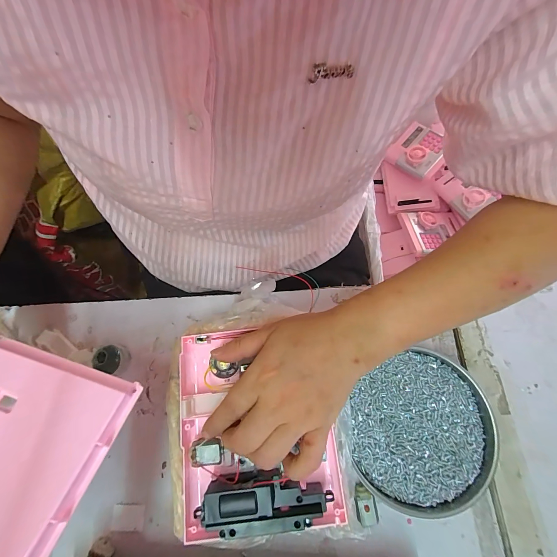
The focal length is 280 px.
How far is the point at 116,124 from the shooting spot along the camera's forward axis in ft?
0.63

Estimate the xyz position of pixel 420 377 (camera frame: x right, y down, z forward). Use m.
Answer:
(0.137, 0.096, 0.276)

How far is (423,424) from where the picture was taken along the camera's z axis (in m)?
0.27

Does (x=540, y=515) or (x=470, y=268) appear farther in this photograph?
(x=540, y=515)

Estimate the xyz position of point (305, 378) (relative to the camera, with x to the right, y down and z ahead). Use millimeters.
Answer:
(20, 75, 213)

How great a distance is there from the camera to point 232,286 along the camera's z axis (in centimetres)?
35.7

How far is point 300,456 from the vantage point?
0.21 meters

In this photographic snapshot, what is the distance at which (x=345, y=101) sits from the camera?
18.4cm

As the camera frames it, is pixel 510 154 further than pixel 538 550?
No

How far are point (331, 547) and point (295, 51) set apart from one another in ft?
1.25

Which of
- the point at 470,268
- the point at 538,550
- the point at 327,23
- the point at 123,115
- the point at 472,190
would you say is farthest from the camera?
the point at 472,190

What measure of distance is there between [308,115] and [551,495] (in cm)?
37.8

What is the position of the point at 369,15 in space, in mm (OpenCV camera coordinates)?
(49, -143, 155)

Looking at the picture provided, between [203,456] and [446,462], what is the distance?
0.22 metres

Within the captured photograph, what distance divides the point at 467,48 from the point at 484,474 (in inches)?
12.59

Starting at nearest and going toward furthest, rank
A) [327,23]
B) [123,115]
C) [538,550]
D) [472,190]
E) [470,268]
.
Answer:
[327,23] → [123,115] → [470,268] → [538,550] → [472,190]

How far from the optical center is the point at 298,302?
1.009 feet

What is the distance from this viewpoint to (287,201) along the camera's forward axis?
0.776ft

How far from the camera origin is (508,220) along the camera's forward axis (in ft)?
0.73

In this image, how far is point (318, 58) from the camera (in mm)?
163

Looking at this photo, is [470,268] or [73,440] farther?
[470,268]

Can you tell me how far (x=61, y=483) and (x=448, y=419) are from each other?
296 mm

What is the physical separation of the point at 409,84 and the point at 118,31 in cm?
16.6
